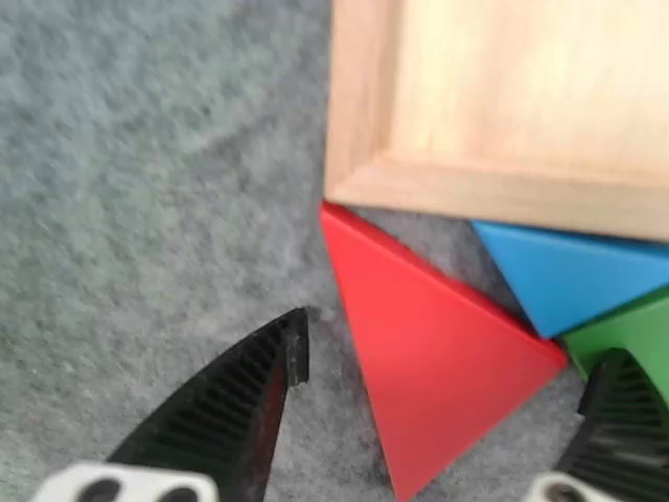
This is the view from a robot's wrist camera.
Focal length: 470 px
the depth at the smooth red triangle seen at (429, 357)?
Approx. 119 millimetres
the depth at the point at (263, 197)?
Approx. 111 millimetres
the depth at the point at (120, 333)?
Approx. 133 millimetres
